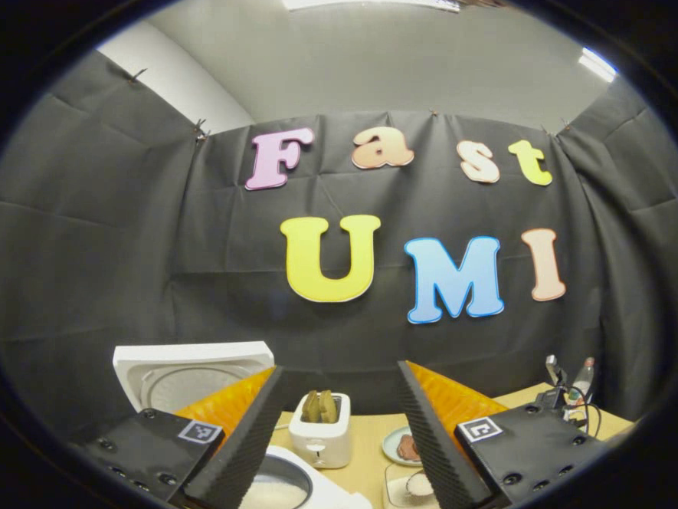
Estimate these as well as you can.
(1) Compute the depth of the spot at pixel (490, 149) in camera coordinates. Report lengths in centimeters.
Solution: Around 86.9 centimeters
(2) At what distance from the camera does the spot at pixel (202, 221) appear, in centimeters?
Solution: Around 93.0 centimeters
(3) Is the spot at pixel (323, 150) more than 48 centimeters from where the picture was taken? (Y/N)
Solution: Y
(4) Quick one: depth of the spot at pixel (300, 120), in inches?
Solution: Around 40.5 inches
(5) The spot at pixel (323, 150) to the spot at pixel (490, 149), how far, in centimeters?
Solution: Around 76.4 centimeters
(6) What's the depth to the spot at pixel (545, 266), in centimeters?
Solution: Around 71.9 centimeters
